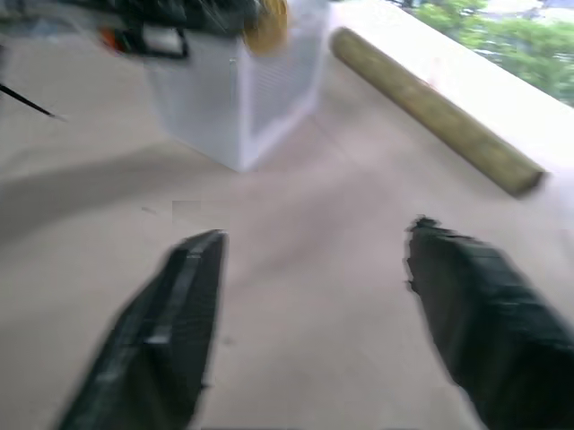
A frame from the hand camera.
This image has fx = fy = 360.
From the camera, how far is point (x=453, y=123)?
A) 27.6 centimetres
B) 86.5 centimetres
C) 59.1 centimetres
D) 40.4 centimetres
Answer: D) 40.4 centimetres
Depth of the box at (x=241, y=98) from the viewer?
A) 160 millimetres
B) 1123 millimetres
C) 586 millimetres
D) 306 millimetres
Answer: D) 306 millimetres
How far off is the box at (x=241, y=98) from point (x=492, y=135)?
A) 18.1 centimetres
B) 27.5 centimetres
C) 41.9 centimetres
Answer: B) 27.5 centimetres
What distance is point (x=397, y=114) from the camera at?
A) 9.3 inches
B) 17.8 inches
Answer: B) 17.8 inches
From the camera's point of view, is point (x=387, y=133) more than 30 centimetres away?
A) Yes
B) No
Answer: A) Yes
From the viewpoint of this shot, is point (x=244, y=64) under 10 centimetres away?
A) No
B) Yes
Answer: A) No
